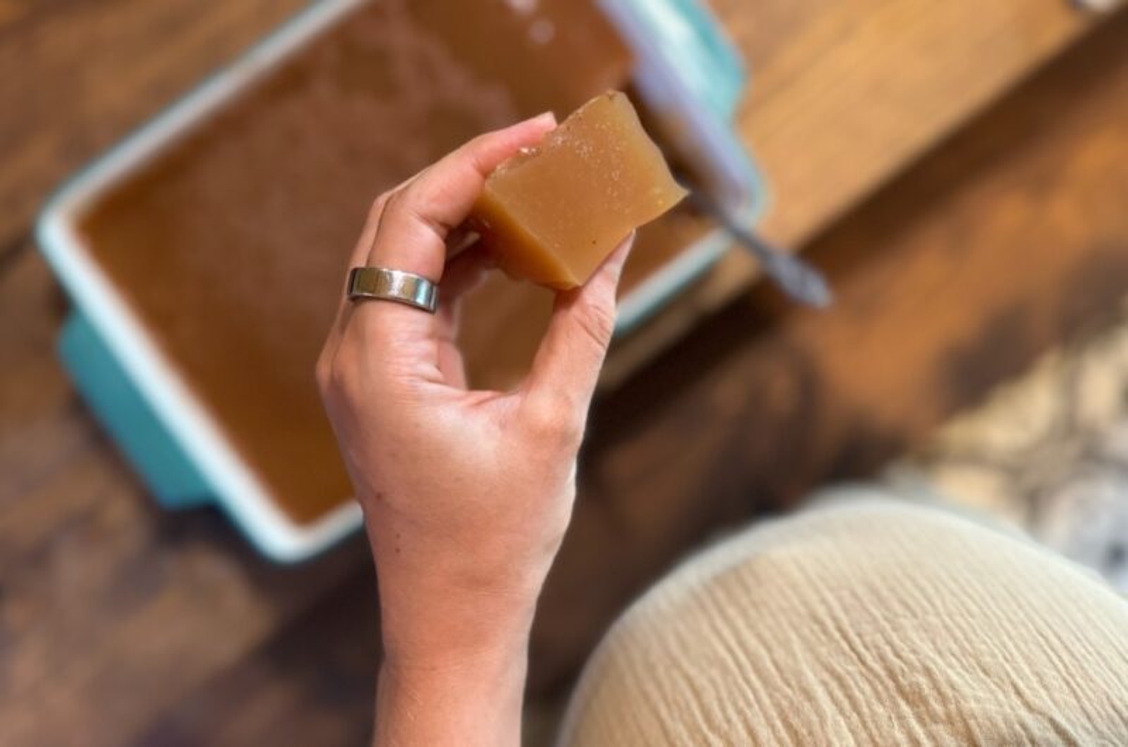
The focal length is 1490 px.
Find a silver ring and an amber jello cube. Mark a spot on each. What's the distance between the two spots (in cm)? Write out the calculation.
Silver ring: pixel (392, 288), depth ≈ 34.4 cm
Amber jello cube: pixel (575, 196), depth ≈ 34.1 cm
Offset in the image plane ≈ 4.7 cm
Depth offset = 34.4 − 34.1 = 0.3 cm
Straight-line distance = √(offset in the image plane² + depth offset²) = √(4.7² + 0.3²) = 4.7 cm
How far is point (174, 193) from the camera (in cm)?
47.5
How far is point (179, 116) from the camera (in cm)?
46.4
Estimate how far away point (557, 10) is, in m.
0.461
